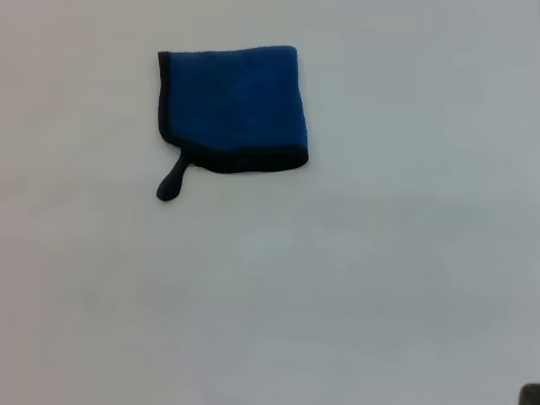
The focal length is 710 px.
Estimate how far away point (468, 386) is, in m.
0.476
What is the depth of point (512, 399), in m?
0.473
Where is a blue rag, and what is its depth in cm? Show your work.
Position in the image: (230, 105)
Endpoints: (159, 126), (303, 118)
Size in the image = √((303 - 159)² + (126 - 118)²) = 144 px
True size ≈ 11.3 cm
Depth = focal length × true size / size in the image = 710 × 11.3 / 144 = 55.7 cm
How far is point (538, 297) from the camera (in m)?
0.511
